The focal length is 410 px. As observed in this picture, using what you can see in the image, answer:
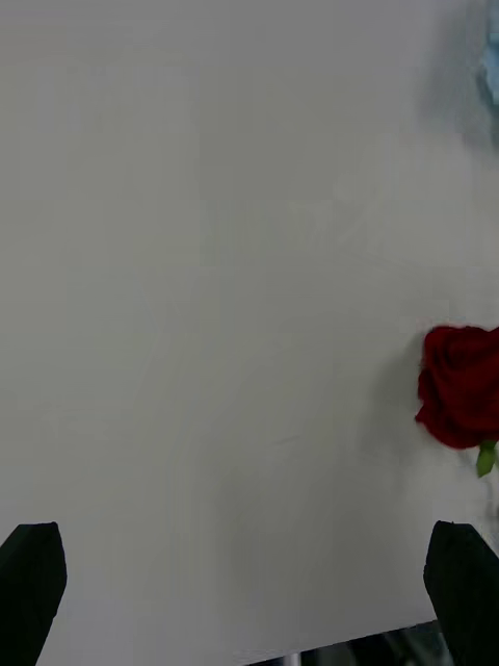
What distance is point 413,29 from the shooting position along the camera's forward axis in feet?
1.044

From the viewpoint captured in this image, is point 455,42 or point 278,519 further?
point 455,42

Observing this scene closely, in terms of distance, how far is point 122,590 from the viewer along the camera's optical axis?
0.249 meters

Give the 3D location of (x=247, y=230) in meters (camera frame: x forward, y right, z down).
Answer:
(0.279, 0.000, -0.070)

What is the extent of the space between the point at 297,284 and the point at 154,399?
0.405ft

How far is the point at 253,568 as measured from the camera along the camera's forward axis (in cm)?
26.7

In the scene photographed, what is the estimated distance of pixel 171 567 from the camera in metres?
0.256

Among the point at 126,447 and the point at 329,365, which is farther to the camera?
the point at 329,365

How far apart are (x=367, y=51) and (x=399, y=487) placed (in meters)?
0.328

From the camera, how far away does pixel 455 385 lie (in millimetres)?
287

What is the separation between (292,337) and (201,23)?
229 millimetres

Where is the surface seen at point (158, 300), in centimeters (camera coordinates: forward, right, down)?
(26.4, -5.7, -2.1)

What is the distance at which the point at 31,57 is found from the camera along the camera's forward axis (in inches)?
10.12

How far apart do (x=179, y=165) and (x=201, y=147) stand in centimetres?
2.1

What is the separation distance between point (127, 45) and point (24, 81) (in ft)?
0.233

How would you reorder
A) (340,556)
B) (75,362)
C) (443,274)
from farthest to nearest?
(443,274) → (340,556) → (75,362)

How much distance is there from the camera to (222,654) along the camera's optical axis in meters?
0.259

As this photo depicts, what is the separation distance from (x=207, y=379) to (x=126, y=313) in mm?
67

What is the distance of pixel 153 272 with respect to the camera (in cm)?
26.5

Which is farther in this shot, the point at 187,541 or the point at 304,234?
the point at 304,234

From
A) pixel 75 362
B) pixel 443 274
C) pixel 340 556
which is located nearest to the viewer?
pixel 75 362

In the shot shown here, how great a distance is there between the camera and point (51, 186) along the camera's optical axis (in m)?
0.255

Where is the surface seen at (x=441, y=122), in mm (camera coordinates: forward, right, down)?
(318, 153, -167)
